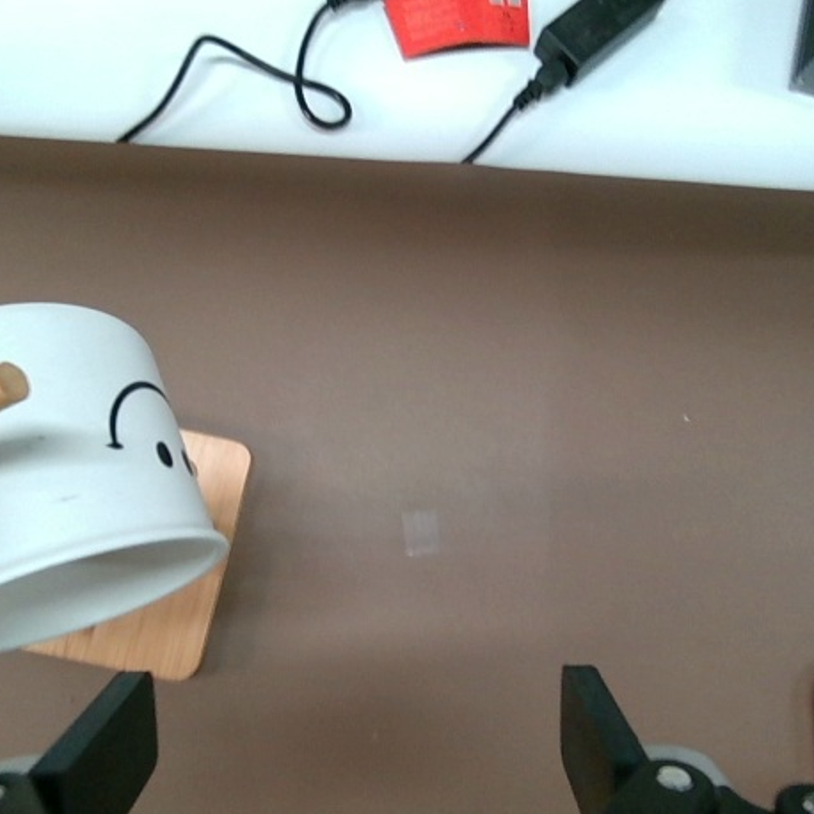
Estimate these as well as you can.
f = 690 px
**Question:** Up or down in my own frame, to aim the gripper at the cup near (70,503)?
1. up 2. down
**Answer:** 1

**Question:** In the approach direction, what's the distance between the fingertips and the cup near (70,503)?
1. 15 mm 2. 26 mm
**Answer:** 2

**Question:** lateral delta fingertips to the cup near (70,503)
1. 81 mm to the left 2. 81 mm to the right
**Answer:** 1

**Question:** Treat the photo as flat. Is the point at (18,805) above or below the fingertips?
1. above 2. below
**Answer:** 2

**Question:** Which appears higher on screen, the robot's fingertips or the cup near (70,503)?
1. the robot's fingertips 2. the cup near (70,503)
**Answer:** 2

